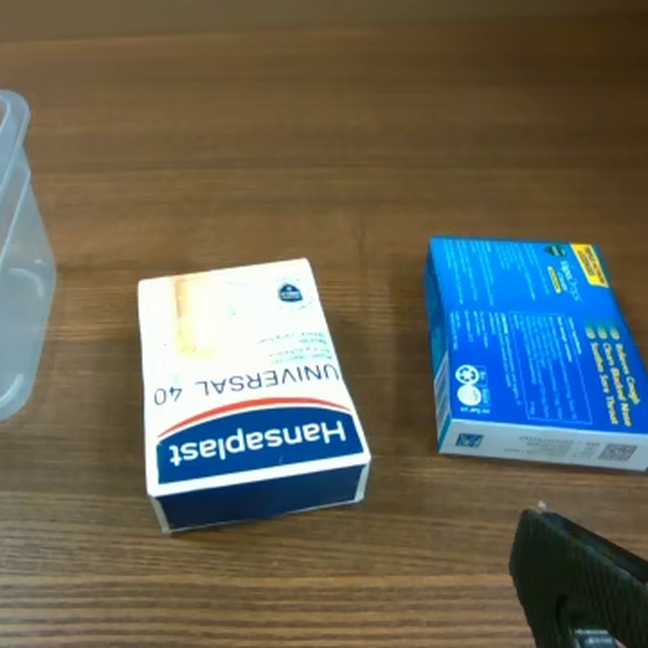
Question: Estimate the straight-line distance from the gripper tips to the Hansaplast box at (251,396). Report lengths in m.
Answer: Approximately 0.126 metres.

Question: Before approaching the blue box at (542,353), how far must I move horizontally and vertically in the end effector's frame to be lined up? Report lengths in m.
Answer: Move 0.120 metres right and 0.040 metres down.

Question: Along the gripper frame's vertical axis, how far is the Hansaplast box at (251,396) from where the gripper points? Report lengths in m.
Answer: The gripper should go 0.046 metres down.

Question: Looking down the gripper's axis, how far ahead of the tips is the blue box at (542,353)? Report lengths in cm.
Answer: Close to 14.1 centimetres.

